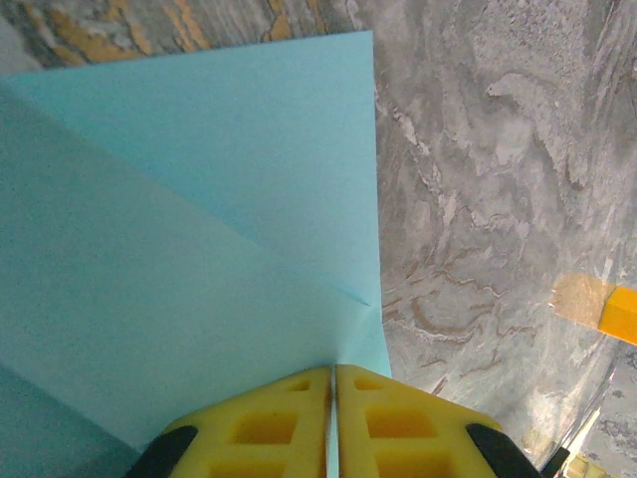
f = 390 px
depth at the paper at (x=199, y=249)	6.0 centimeters
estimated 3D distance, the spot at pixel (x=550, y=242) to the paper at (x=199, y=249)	17.3 centimeters
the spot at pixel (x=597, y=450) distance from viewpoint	58.9 centimeters
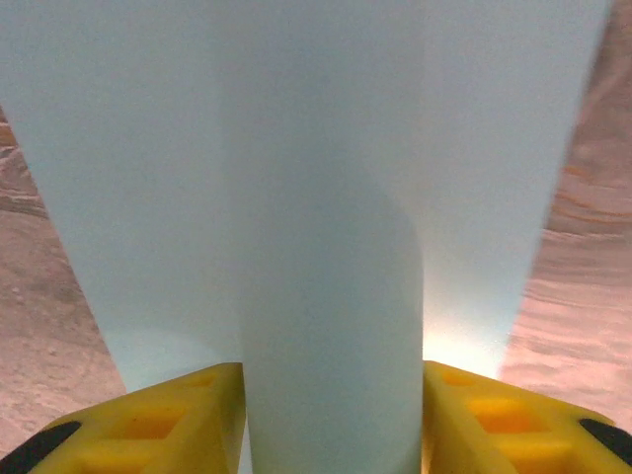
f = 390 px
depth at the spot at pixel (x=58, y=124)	9.1 centimeters
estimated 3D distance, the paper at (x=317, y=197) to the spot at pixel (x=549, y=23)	7.8 centimeters
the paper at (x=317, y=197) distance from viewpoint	7.5 centimeters
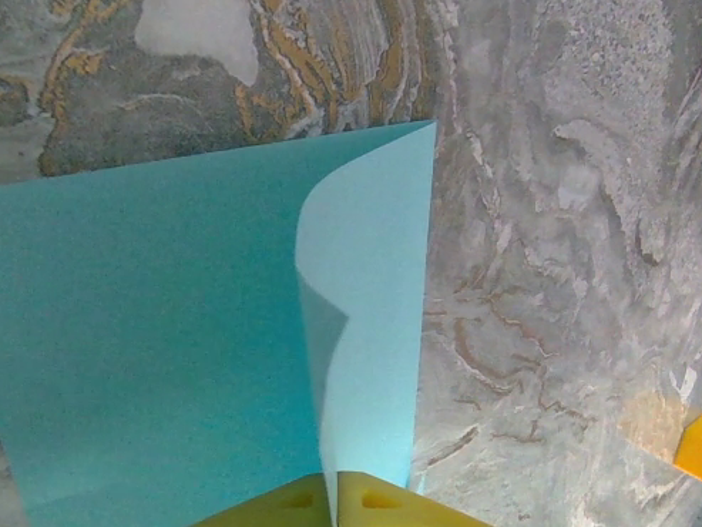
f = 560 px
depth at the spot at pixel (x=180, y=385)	10.3 centimeters
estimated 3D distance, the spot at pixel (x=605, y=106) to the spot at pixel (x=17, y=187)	16.4 centimeters
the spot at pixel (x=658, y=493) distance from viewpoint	39.8 centimeters
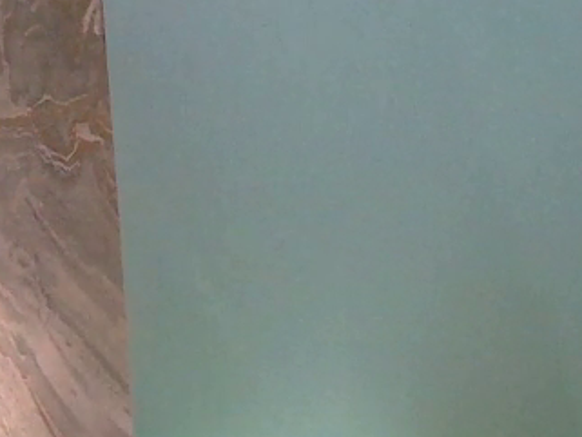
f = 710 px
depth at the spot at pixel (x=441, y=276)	7.9 centimeters
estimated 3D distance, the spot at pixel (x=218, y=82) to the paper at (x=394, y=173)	3.6 centimeters
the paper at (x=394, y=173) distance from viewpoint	8.3 centimeters
